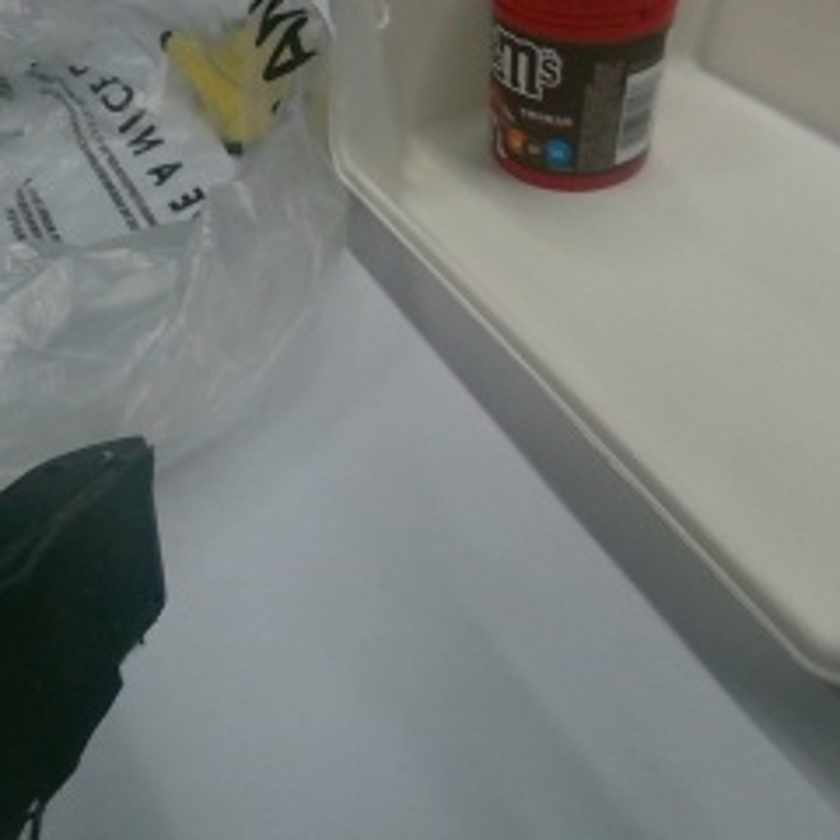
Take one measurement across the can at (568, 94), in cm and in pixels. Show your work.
Real size ≈ 5.9 cm
Edges: (491, 94), (656, 94)
Apparent size = 656 - 491 = 165 px
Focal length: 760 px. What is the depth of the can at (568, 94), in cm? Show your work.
Distance = focal length · real size / apparent size = 760 · 5.9 / 165 = 27.2 cm
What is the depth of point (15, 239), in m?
0.276
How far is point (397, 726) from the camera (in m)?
0.170
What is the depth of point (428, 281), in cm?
23.4
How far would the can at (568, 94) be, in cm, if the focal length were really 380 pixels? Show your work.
Distance = focal length · real size / apparent size = 380 · 5.9 / 165 = 13.6 cm
